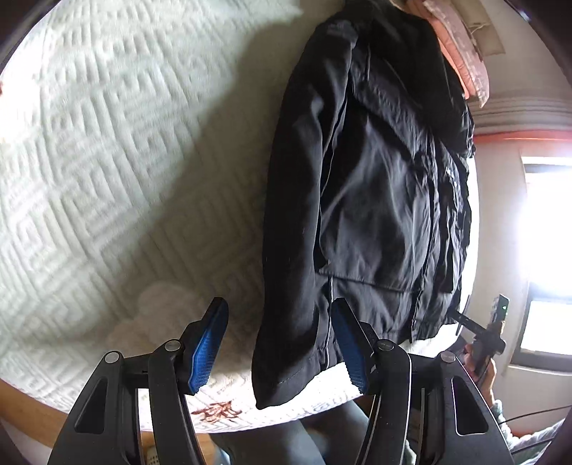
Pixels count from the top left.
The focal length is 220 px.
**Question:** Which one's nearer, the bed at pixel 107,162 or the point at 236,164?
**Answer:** The bed at pixel 107,162

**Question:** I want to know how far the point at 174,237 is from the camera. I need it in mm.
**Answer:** Approx. 114 mm

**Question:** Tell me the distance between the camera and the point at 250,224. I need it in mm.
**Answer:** Approx. 139 mm

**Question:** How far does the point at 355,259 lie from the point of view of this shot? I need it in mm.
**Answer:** Approx. 169 mm

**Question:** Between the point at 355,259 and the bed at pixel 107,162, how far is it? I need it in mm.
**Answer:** Approx. 185 mm

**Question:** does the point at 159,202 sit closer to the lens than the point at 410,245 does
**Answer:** Yes

